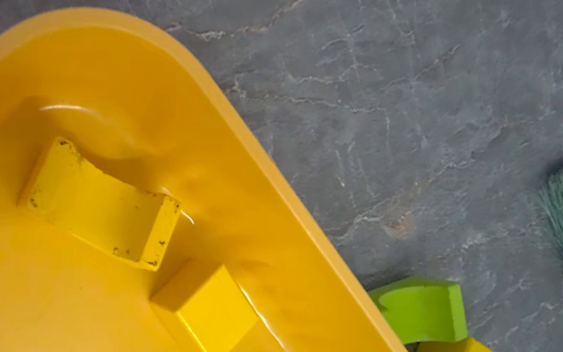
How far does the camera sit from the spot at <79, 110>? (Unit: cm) Depth: 19.3cm.
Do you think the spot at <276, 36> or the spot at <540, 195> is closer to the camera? I'd say the spot at <276, 36>.
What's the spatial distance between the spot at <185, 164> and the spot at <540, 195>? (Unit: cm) roughly 26.7cm
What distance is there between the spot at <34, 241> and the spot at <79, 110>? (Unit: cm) That's roughly 5.5cm.
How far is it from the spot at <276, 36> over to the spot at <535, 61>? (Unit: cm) Approximately 19.8cm.
